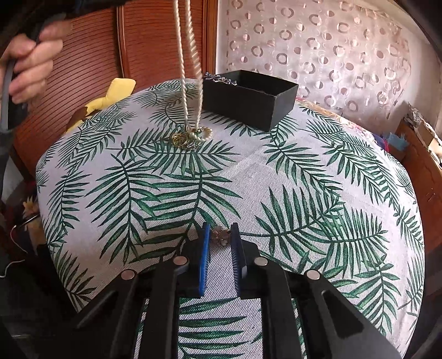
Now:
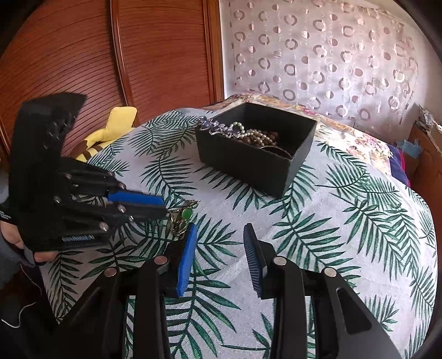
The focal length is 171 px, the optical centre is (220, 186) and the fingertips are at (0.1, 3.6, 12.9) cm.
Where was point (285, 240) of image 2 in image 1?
[274, 155]
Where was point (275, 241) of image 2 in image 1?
[266, 154]
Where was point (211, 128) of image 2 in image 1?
[214, 78]
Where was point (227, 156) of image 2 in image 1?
[225, 99]
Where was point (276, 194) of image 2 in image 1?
[264, 128]
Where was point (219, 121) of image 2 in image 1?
[220, 76]
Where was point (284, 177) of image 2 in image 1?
[270, 110]
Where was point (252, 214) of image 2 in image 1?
[246, 138]
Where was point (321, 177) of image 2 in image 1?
[302, 125]
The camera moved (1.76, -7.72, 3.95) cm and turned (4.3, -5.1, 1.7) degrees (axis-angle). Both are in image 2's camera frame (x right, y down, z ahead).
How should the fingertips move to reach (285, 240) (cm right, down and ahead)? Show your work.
Match in image 1: (274, 155)
Lens distortion: too large to triangulate
Depth ≈ 15.0 cm
Right of the camera ≈ 6.3 cm
Down from the camera ≈ 5.2 cm
From the fingertips = (right, down, depth) - fingertips = (6.3, 5.2, 15.0) - (0.1, 3.6, 12.9) = (6.2, 1.6, 2.1) cm
Between the fingers? no
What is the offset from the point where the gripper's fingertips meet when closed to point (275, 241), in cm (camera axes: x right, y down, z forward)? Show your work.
Match in image 1: (266, 154)
Lens distortion: too large to triangulate
Depth ≈ 15.0 cm
Right of the camera ≈ 5.2 cm
Down from the camera ≈ 5.2 cm
From the fingertips = (right, down, depth) - fingertips = (5.2, 5.2, 15.0) - (0.1, 3.6, 12.9) = (5.1, 1.6, 2.1) cm
Between the fingers? no
